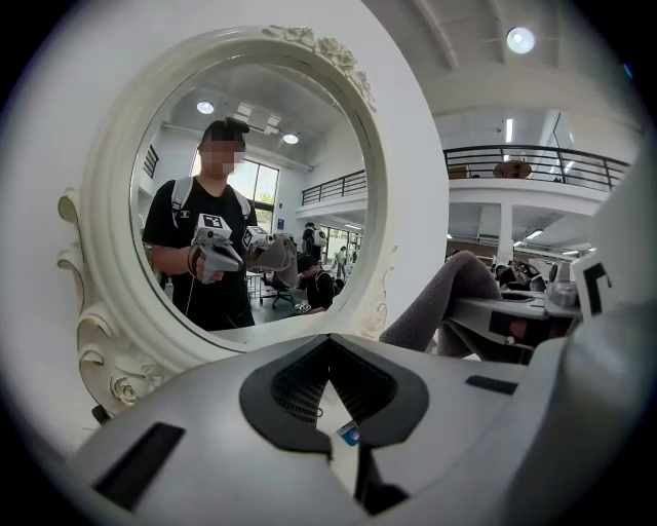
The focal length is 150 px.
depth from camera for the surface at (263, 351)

80 mm or so.

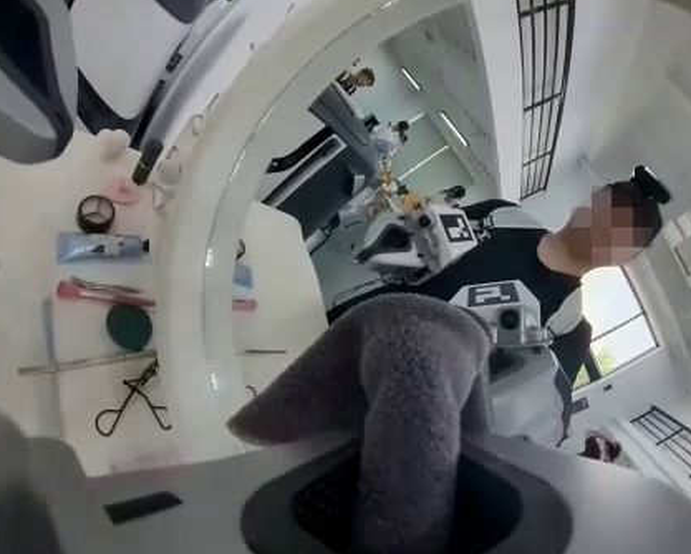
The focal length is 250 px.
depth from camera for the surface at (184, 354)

217 mm or so.

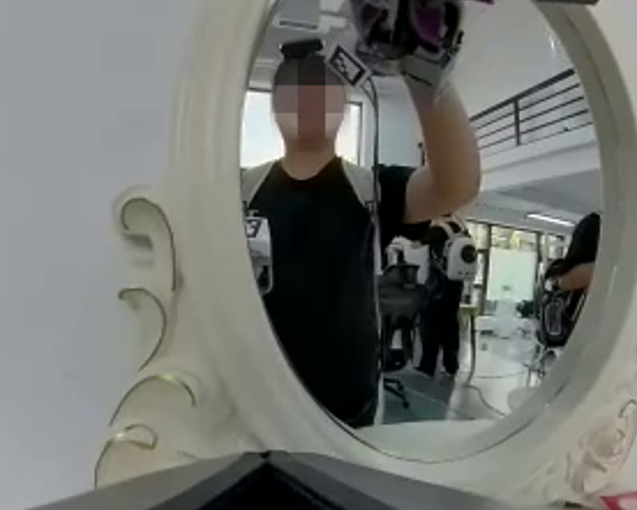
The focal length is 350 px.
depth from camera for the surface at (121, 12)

202 mm or so.

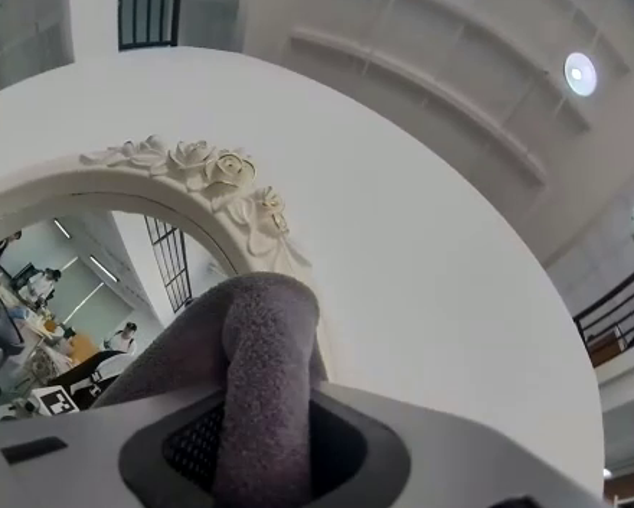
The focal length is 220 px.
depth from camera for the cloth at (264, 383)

70 mm or so.

